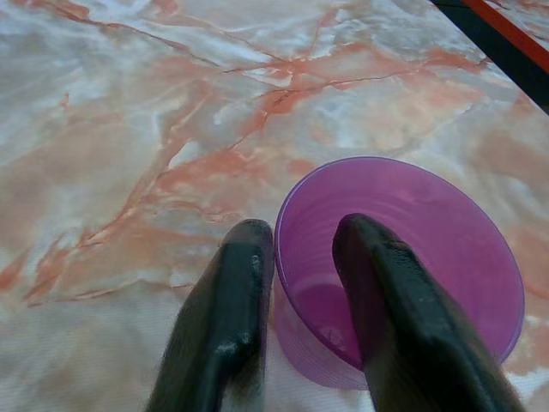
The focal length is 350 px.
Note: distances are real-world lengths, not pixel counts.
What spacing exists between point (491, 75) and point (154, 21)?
33.9 cm

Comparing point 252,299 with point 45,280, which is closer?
point 252,299

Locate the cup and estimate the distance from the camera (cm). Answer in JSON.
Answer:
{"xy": [446, 233], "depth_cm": 13.2}

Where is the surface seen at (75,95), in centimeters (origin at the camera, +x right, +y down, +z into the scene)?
(-14.5, -8.1, 24.9)

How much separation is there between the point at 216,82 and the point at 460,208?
0.703 ft

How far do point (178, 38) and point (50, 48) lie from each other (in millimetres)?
104

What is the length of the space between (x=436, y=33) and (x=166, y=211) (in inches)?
14.87

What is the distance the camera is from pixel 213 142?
235mm

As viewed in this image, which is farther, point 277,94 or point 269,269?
point 277,94

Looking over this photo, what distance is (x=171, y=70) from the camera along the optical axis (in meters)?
0.283

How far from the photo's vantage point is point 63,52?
0.918 ft

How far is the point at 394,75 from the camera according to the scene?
32.4 cm

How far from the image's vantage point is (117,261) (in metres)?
0.173

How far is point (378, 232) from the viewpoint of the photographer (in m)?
0.084

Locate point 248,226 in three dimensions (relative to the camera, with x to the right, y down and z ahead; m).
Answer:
(-0.008, 0.005, 0.094)

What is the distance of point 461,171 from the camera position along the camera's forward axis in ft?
0.820

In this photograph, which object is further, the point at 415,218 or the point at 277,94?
the point at 277,94

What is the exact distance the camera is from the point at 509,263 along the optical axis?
0.117 metres
